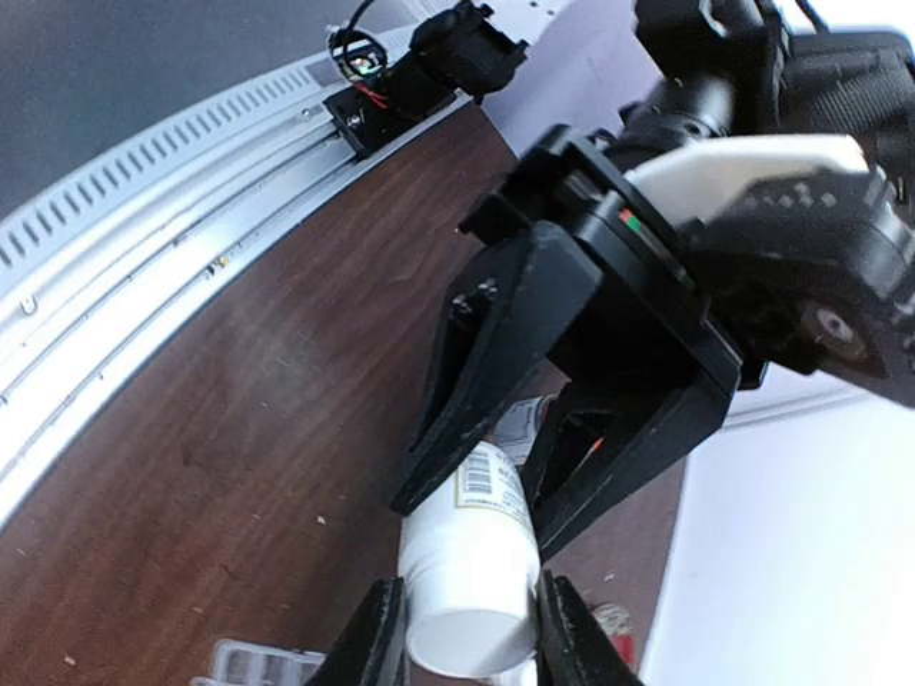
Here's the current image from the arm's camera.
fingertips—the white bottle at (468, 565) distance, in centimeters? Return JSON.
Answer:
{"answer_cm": 1.0}
